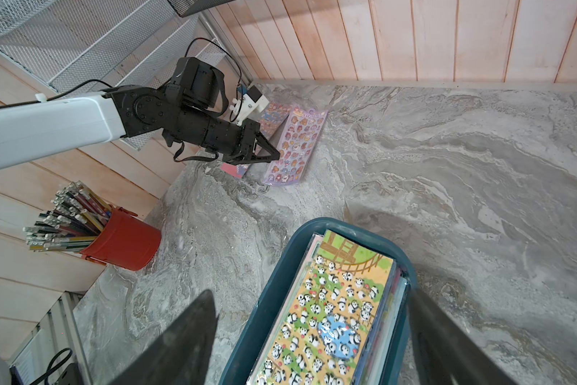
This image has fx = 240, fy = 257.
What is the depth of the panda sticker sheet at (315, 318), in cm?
26.9
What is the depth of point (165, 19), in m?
0.585
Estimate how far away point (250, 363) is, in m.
0.285
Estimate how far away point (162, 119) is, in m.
0.343
